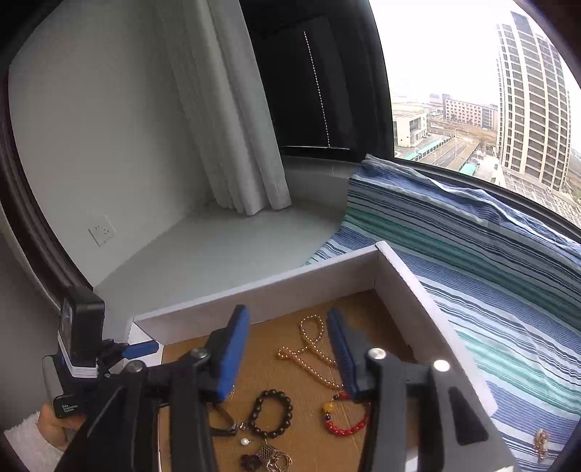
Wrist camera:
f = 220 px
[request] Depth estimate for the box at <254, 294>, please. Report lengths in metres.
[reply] ~0.348 metres
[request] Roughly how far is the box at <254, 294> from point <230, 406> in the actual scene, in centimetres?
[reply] ~19.2 centimetres
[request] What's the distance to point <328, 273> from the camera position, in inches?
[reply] ~13.8 inches
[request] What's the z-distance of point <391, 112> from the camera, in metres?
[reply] ~0.460 metres
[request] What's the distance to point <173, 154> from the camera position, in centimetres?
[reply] ~72.2 centimetres
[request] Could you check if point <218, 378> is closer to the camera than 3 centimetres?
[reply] No
